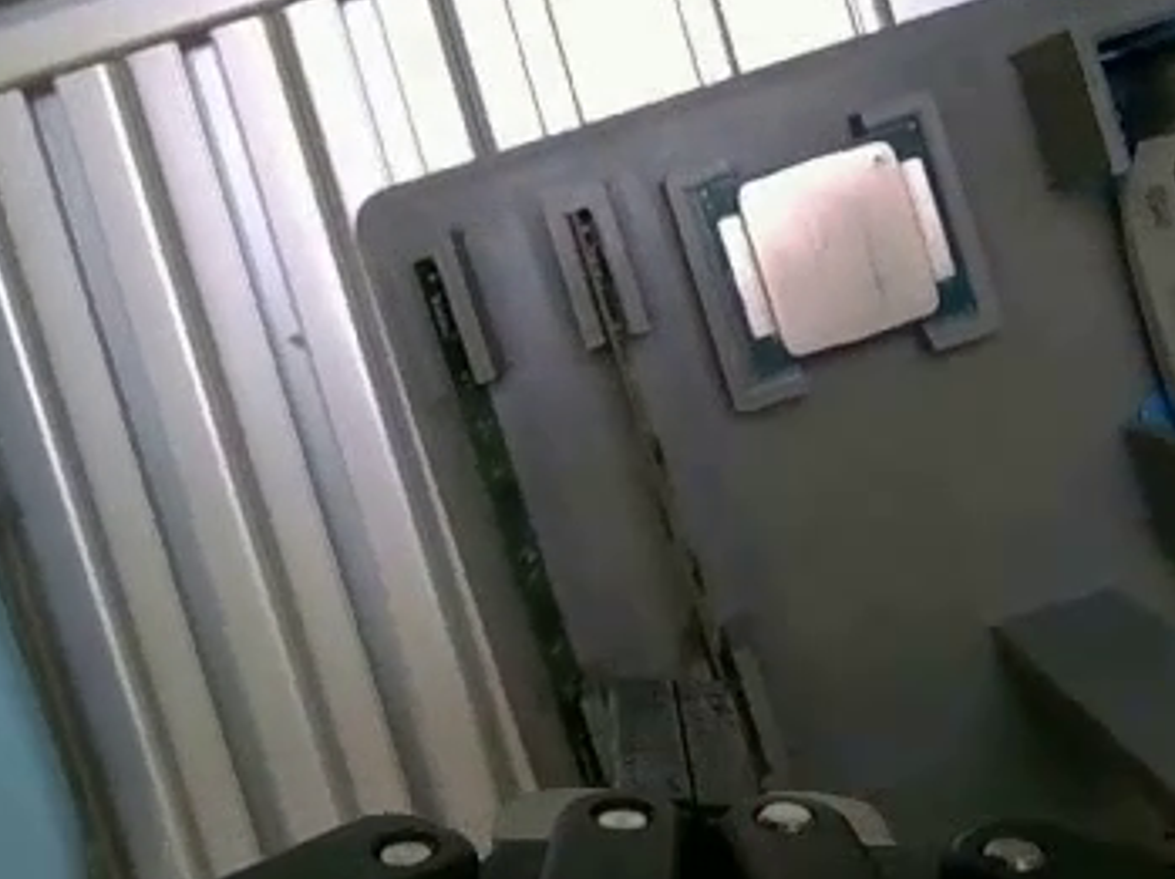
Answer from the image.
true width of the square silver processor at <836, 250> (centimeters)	5
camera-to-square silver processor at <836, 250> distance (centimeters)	30
